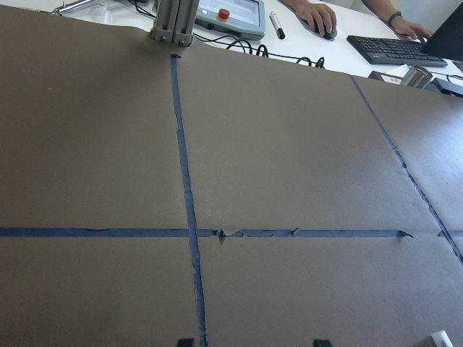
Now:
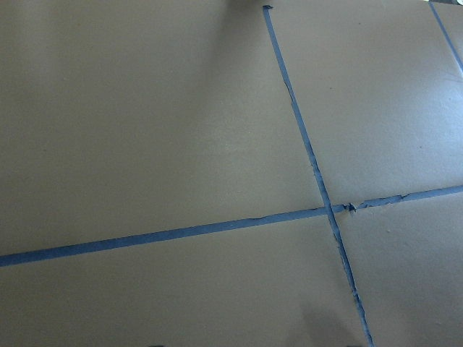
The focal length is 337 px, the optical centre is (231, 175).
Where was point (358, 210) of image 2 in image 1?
[230, 237]
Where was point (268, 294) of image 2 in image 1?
[78, 316]
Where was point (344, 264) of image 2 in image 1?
[197, 295]
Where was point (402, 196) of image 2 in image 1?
[291, 231]
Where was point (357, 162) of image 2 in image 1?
[241, 191]
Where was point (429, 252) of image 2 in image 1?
[316, 296]
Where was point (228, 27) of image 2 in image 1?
[129, 65]
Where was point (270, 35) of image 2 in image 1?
[172, 76]
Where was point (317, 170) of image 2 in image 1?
[190, 193]
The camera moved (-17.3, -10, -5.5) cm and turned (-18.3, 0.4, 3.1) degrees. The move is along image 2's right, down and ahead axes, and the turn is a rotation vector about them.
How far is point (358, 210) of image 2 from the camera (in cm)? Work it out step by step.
Same point in image 1: (230, 237)
Lens distortion: small
Corrected for the turn = (230, 237) rotated by (18.3, -0.4, -3.1) degrees = (228, 128)
Disparity in x = 228 - 358 = -130 px
Pixels from centre = 228 - 231 = -3 px
Depth = (focal length × move right - pixels from centre × move ahead) / disparity = (337 × (-17.3) - (-3) × (-5.5)) / (-130) = (-5830.1 - 16.5) / (-130) = -5846.6 / (-130) = 45.0 cm
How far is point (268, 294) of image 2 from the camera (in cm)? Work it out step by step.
Same point in image 1: (78, 316)
Lens distortion: small
Corrected for the turn = (78, 316) rotated by (18.3, -0.4, -3.1) degrees = (92, 209)
Disparity in x = 92 - 268 = -176 px
Pixels from centre = 92 - 231 = -139 px
Depth = (focal length × move right - pixels from centre × move ahead) / disparity = (337 × (-17.3) - (-139) × (-5.5)) / (-176) = (-5830.1 - 764.5) / (-176) = -6594.6 / (-176) = 37.5 cm
